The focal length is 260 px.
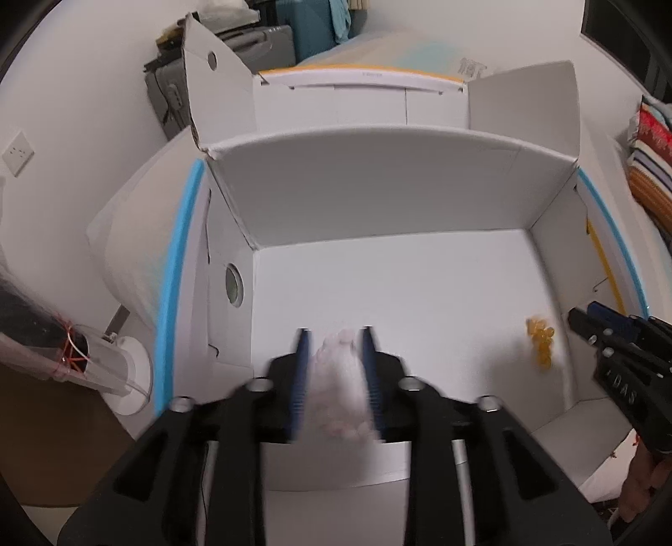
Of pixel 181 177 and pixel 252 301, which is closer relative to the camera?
pixel 252 301

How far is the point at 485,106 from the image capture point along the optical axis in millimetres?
280

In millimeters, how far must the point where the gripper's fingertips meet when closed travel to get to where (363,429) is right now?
89

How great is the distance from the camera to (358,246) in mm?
243

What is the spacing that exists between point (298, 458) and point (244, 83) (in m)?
0.398

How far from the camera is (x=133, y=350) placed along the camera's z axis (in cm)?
69.0

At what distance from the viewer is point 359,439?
0.168 m

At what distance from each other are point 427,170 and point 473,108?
0.284 metres

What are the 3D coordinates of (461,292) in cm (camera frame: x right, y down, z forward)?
(12.0, 1.6, 22.1)

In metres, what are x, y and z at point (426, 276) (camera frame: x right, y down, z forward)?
(0.085, 0.001, 0.229)

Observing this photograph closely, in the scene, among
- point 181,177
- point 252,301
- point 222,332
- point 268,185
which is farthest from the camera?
point 181,177

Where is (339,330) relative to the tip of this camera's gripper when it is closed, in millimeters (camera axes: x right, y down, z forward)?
(5, 10, 78)

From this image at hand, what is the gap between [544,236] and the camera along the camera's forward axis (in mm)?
226

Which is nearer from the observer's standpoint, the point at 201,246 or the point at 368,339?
the point at 368,339

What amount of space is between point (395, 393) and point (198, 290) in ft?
0.349

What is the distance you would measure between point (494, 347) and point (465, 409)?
0.167m

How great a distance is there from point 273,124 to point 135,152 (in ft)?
2.082

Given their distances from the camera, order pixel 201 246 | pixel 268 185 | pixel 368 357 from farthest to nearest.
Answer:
pixel 268 185, pixel 201 246, pixel 368 357

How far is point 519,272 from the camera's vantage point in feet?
0.749

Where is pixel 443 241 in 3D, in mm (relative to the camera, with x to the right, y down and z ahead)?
(111, -35, 246)

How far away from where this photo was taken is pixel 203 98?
133mm

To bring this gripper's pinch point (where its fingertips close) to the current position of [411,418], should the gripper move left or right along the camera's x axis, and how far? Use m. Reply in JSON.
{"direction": "right", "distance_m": 0.024}

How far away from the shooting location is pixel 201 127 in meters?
0.134

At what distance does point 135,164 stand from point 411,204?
86.9cm

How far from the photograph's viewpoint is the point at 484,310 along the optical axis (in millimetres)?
212

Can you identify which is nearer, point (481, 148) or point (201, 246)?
point (201, 246)

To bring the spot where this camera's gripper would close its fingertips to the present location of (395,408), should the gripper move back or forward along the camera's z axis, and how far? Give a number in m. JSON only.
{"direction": "back", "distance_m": 0.059}
